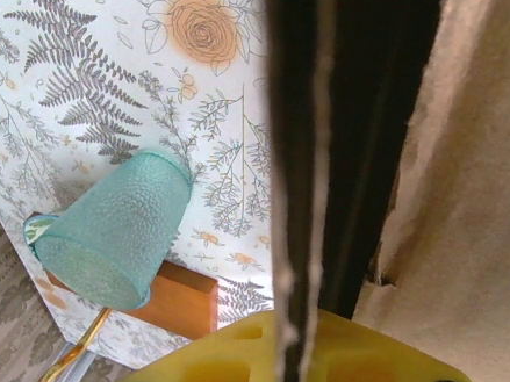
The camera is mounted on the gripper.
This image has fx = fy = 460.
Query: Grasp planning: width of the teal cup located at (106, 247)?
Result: around 2.7 inches
